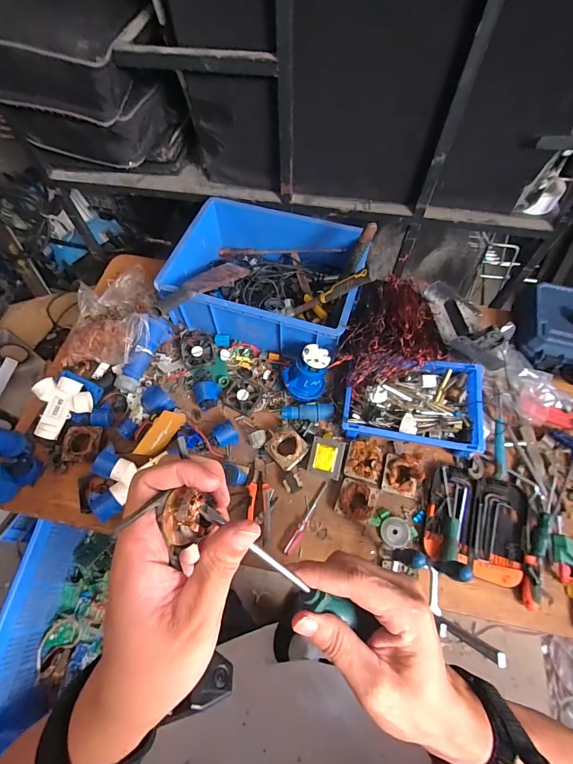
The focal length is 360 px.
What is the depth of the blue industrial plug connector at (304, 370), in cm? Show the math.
Edges: (307, 344), (307, 403)
True size ≈ 14.6 cm
Size in pixels = 403 - 344 = 59 px
Distance = focal length · true size / size in pixels = 360 · 14.6 / 59 = 89.1 cm
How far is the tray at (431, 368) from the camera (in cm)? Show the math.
Edges: (343, 398), (484, 411)
True size ≈ 34.5 cm
Size in pixels = √((484 - 343)² + (411 - 398)²) = 142 px
Distance = focal length · true size / size in pixels = 360 · 34.5 / 142 = 87.5 cm
